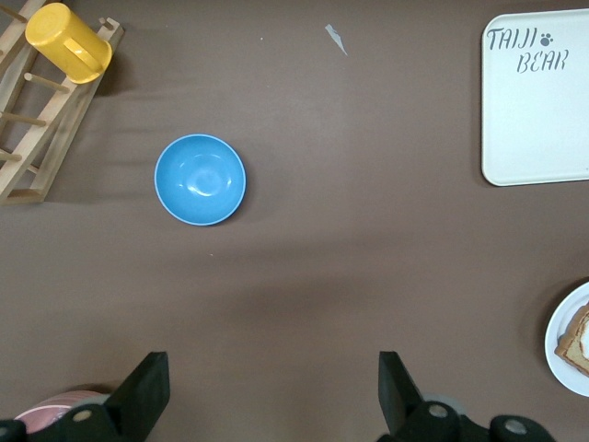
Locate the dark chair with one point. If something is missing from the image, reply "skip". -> skip
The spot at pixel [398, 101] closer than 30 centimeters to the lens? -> no
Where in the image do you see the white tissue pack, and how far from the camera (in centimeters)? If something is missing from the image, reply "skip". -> skip
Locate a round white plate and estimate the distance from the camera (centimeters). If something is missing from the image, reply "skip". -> [556, 330], 61 centimeters
